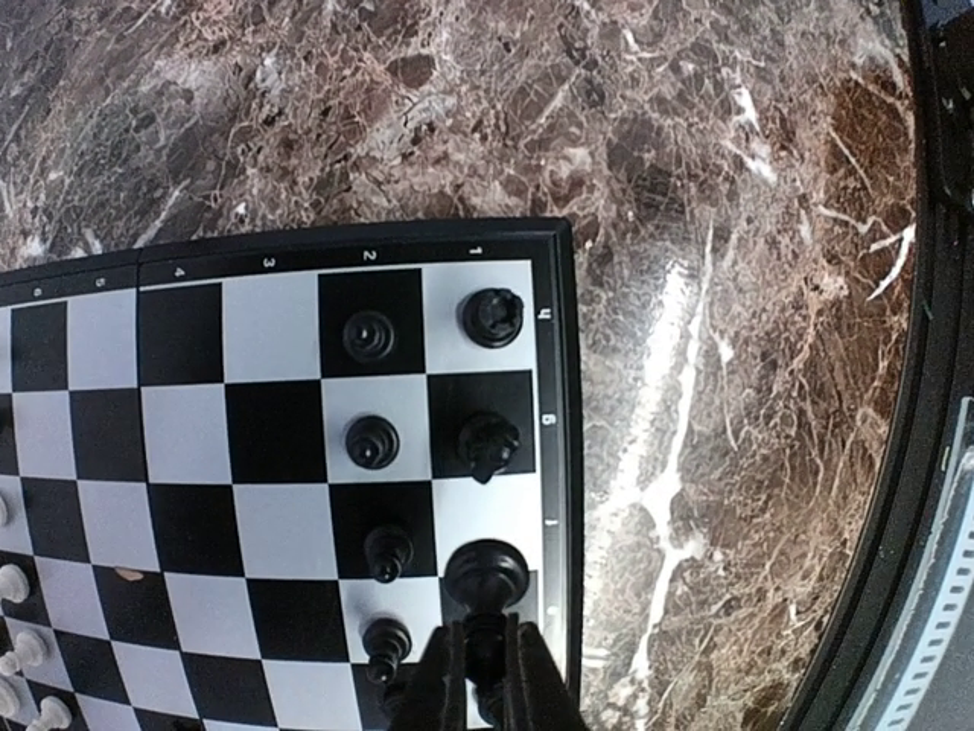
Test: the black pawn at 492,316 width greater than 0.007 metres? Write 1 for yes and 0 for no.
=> 1
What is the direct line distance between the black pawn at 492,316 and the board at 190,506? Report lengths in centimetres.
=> 11.3 centimetres.
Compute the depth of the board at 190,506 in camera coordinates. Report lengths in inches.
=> 5.8 inches.
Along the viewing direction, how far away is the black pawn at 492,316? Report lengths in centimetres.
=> 14.6 centimetres.
